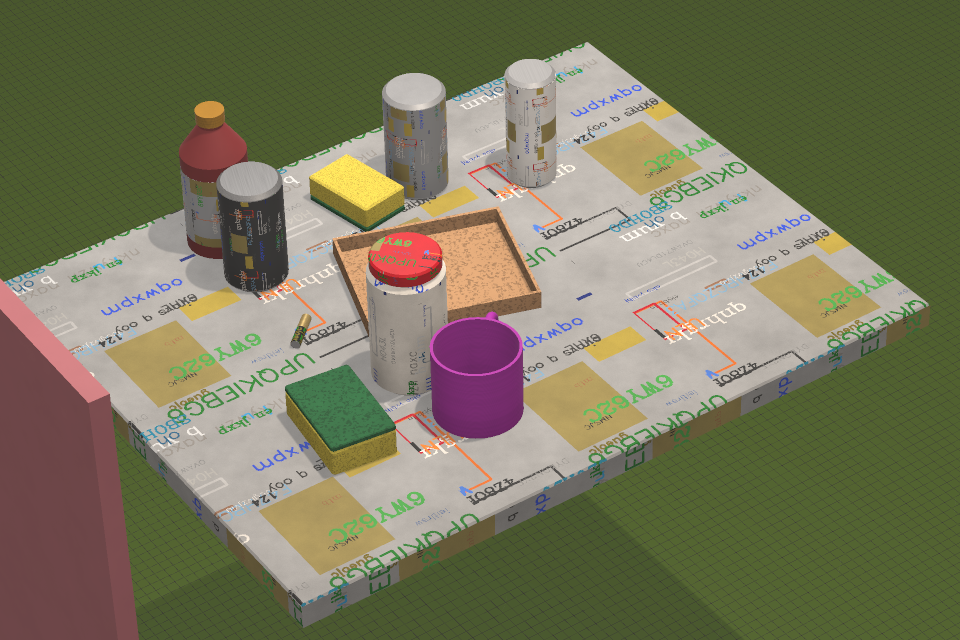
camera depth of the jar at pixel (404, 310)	3.14 m
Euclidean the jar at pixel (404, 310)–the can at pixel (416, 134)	0.32 m
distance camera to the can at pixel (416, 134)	3.41 m
